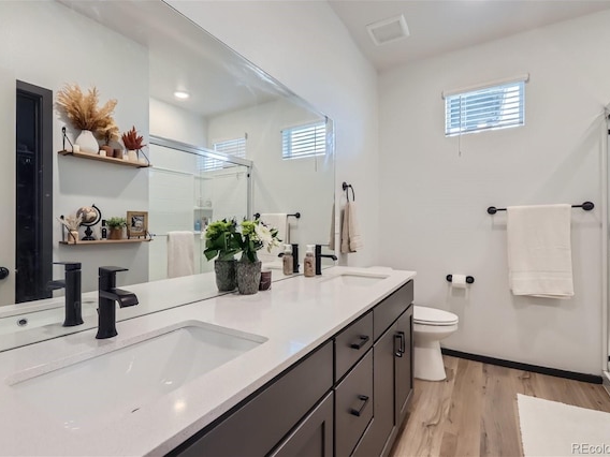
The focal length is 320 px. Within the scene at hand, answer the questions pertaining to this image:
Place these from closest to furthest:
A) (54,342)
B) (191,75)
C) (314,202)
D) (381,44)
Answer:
1. (54,342)
2. (191,75)
3. (314,202)
4. (381,44)

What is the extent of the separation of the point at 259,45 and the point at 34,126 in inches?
44.0

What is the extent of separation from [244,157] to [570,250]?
2.40 m

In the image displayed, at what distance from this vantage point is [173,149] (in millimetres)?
1150

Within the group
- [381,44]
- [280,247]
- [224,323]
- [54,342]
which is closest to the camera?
[54,342]

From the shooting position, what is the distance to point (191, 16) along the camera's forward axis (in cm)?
123

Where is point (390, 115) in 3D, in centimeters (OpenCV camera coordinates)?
(81, -107, 308)

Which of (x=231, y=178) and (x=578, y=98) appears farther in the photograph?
(x=578, y=98)

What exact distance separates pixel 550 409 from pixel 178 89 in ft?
8.80

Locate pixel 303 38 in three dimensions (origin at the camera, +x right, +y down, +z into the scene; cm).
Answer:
(-1, -115, 194)

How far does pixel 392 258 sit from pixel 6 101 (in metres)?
2.84

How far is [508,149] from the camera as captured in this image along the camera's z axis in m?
2.60

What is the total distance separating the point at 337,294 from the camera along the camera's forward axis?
54.9 inches

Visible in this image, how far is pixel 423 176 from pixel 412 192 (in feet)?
0.55

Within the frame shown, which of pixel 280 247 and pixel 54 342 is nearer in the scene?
pixel 54 342

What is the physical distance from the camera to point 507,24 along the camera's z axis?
245 cm

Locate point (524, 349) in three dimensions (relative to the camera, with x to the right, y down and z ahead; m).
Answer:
(1.69, 0.93, 2.54)

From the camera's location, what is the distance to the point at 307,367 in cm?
80

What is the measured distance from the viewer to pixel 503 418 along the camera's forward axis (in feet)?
6.27

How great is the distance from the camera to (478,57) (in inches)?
107

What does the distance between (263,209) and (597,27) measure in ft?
8.89

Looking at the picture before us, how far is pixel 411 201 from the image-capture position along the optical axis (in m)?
2.99

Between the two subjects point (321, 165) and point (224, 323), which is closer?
point (224, 323)
